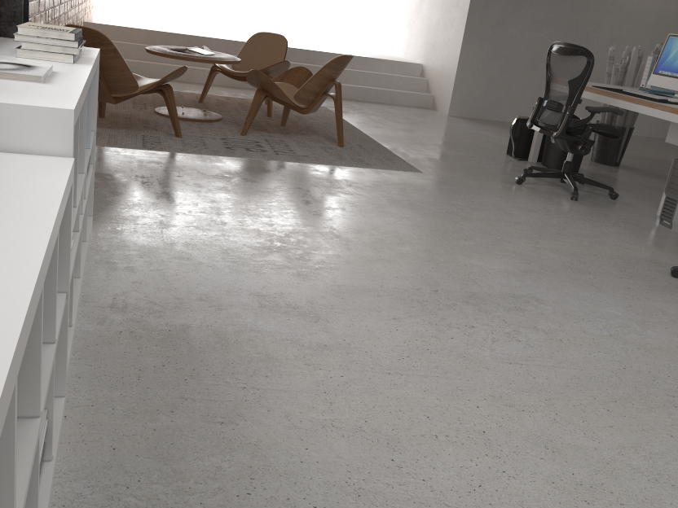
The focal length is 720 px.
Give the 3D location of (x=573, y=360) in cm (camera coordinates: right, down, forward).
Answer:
(86, 39, 271)

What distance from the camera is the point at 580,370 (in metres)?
2.63

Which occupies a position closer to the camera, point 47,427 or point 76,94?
point 47,427

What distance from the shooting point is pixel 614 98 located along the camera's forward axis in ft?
18.2

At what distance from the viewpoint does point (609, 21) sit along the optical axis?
9.17m

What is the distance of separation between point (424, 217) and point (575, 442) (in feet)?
7.43

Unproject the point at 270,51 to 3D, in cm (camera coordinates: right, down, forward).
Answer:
(-71, -208, 735)

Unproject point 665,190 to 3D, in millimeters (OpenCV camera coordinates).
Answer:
(2213, -436, 4973)

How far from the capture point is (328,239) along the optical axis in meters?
3.62

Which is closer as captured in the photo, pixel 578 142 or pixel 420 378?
pixel 420 378

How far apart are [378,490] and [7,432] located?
1.07 m

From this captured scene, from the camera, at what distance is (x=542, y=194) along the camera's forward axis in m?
5.40

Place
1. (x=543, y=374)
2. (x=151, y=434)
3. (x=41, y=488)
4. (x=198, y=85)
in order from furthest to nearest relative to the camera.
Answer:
1. (x=198, y=85)
2. (x=543, y=374)
3. (x=151, y=434)
4. (x=41, y=488)

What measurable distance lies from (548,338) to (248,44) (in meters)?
5.46

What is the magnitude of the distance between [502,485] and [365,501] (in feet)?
1.28

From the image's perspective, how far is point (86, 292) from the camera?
2615 millimetres

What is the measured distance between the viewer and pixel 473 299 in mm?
3134

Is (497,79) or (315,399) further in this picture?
(497,79)

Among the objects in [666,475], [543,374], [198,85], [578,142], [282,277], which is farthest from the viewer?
[198,85]

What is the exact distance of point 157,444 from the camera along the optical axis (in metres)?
1.84

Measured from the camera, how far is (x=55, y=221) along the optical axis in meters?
1.29

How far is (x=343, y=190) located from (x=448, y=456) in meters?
2.80

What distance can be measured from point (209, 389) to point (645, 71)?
18.4ft
